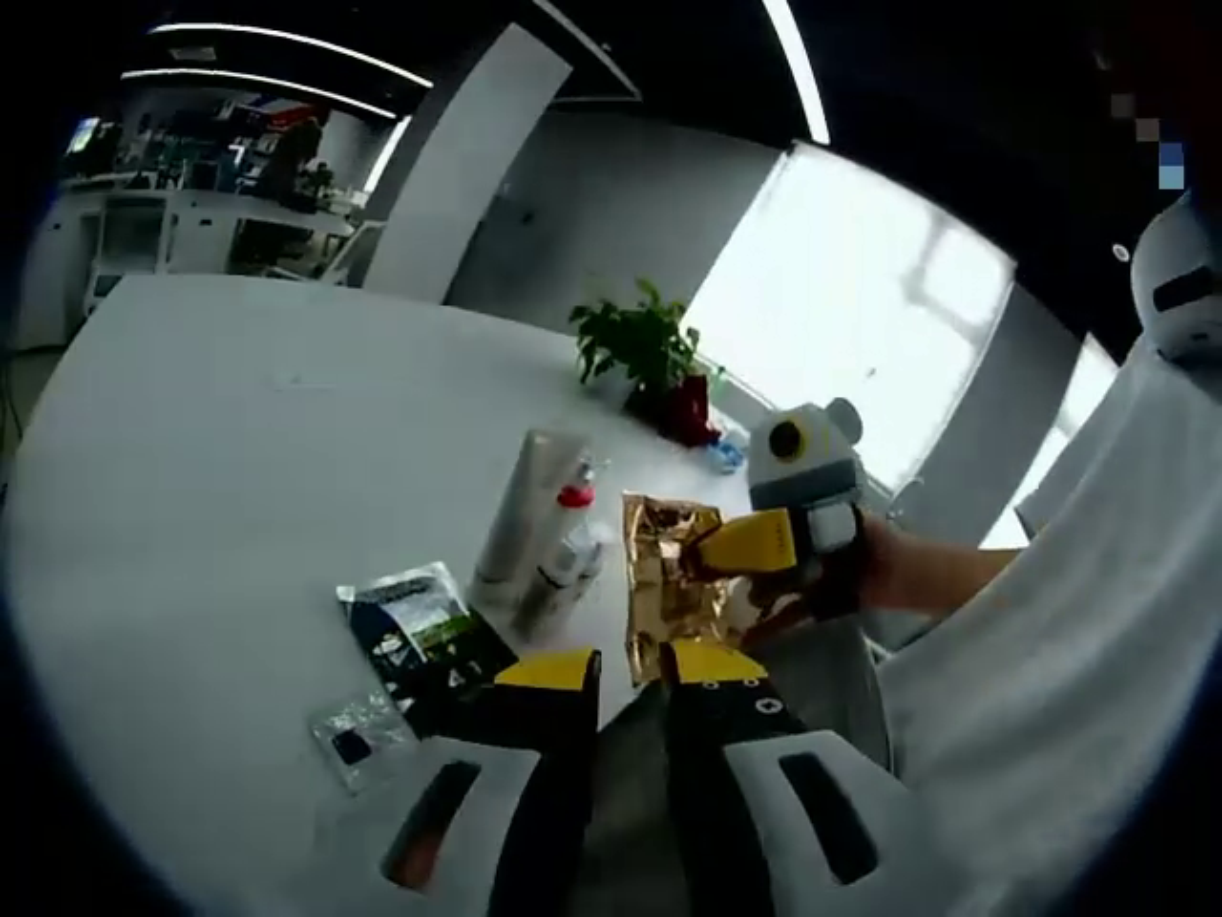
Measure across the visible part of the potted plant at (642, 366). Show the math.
Real size: about 32.0 cm
Edge pixels: (580, 378), (693, 357)
Size in the image = sqrt((693 - 580)^2 + (378 - 357)^2) = 115 px
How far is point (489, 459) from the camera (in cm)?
57.1
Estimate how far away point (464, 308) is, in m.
3.416
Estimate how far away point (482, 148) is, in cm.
213.0
